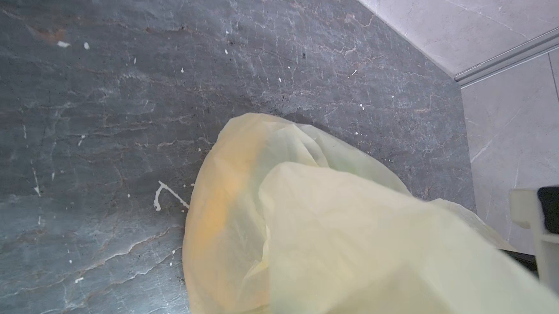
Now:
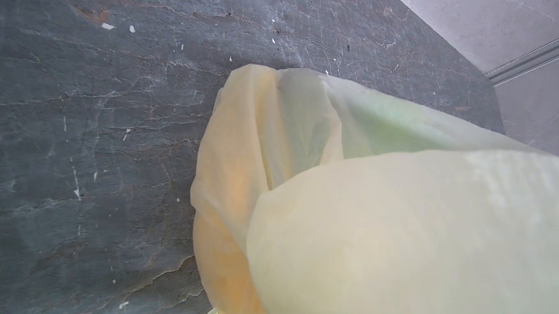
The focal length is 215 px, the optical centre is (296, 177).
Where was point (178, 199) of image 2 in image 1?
[128, 195]
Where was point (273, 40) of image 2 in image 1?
[226, 51]
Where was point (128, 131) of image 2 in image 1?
[83, 137]
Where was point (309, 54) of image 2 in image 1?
[262, 63]
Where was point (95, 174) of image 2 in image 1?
[53, 174]
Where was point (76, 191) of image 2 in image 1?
[36, 189]
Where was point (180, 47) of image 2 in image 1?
[133, 61]
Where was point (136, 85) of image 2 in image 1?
[91, 97]
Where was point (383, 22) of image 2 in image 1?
[343, 29]
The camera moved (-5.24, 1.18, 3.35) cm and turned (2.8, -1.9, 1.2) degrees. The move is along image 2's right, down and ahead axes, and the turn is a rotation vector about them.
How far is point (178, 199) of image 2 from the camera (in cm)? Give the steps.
Same point in image 1: (128, 195)
Lens distortion: small
With the camera's turn undone = (128, 195) rotated by (-2.8, 1.9, -1.2) degrees = (139, 208)
Shift in x = 139 - 178 = -39 px
Pixels from centre = 139 - 296 = -157 px
Depth = (focal length × move right - pixels from centre × move ahead) / shift = (215 × (-5.24) - (-157) × 3.35) / (-39) = (-1126.6 - (-525.95)) / (-39) = -600.65 / (-39) = 15.4 cm
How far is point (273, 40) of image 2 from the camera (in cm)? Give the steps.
Same point in image 1: (226, 51)
Lens distortion: small, but non-square pixels can throw off triangulation
Depth by eye ≈ 22.8 cm
